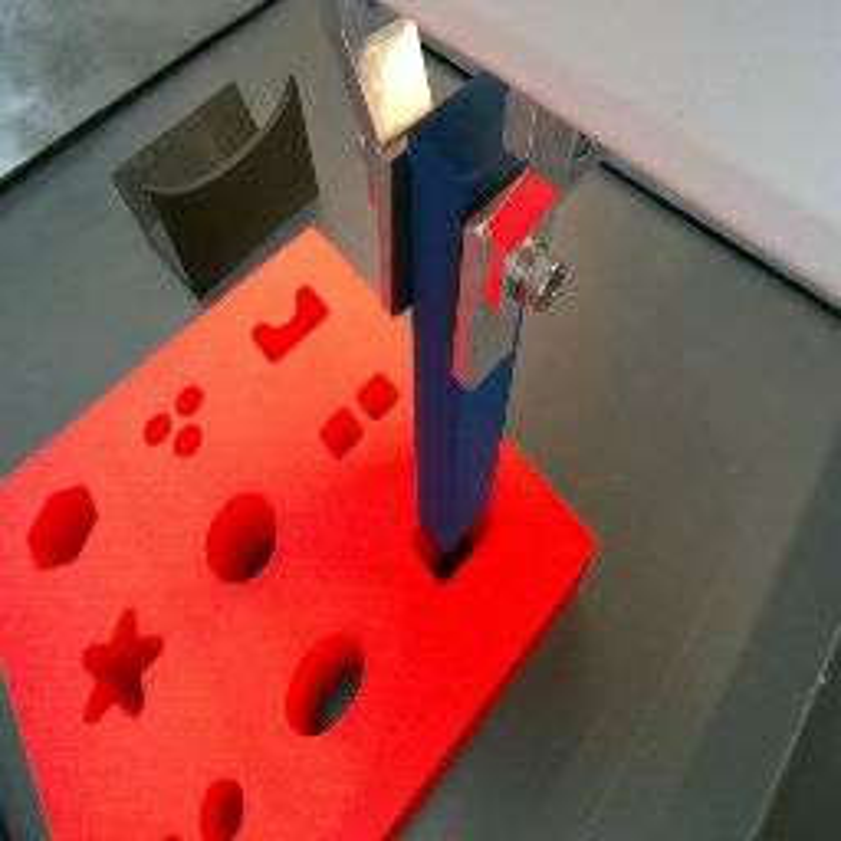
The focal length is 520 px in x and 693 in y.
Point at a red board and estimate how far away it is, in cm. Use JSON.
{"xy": [165, 681], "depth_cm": 22.3}
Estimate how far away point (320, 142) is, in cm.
45.3
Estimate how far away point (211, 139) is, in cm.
43.3
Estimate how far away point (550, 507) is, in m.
0.244
